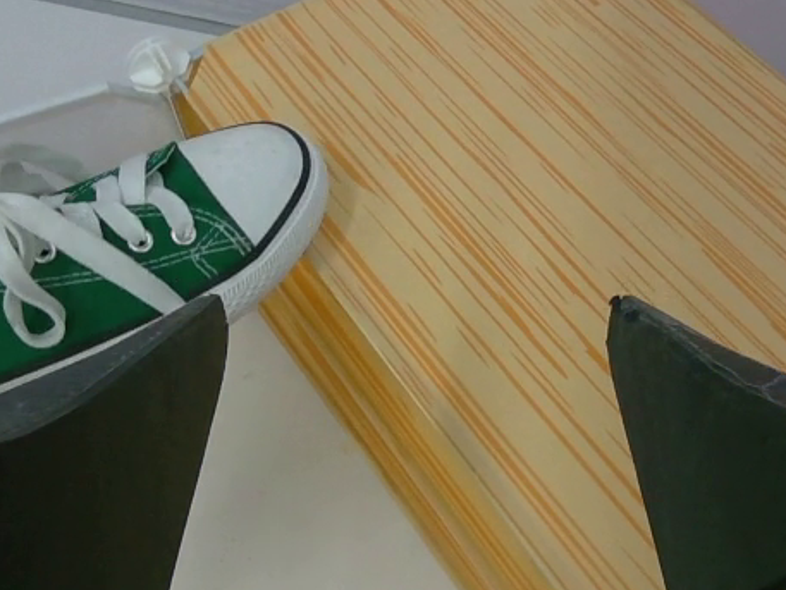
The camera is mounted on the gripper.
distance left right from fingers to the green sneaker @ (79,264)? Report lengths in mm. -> About 126 millimeters left, I think.
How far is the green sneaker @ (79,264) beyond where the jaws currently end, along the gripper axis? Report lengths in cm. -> That'd be 6.6 centimeters.
